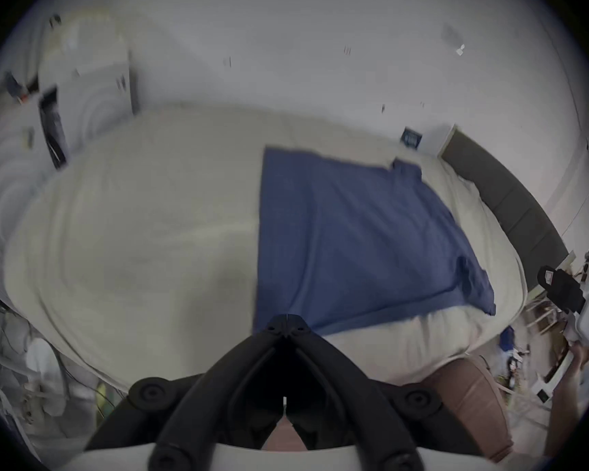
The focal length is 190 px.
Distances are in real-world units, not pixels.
Between the spot at 455,186 and the spot at 258,89, how far is it? Approx. 117.2 cm.
How far does the spot at 258,89 lie from the point of view of this shot? Approx. 89.2 cm.
Let me check the distance from the spot at 154,307 to the spot at 342,328. Approx. 25.5 cm.
Say how much deeper the spot at 225,224 sits than the spot at 154,307. Approx. 11.0 cm.
How long would a straight line from the spot at 252,249 to the spot at 225,224 be? Approx. 6.8 cm.
For my depth test, please say which of the spot at 252,249 and the spot at 165,136 is the farther object. The spot at 165,136.
